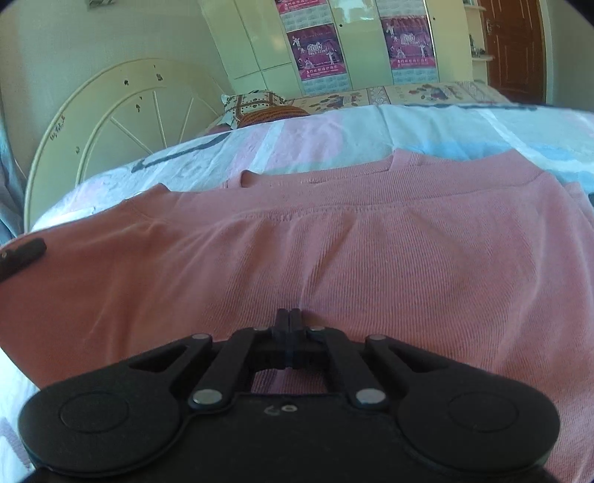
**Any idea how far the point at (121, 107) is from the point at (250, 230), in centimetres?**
about 132.3 cm

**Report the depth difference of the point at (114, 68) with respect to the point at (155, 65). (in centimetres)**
about -26.1 cm

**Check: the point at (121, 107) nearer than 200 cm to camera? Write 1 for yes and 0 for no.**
1

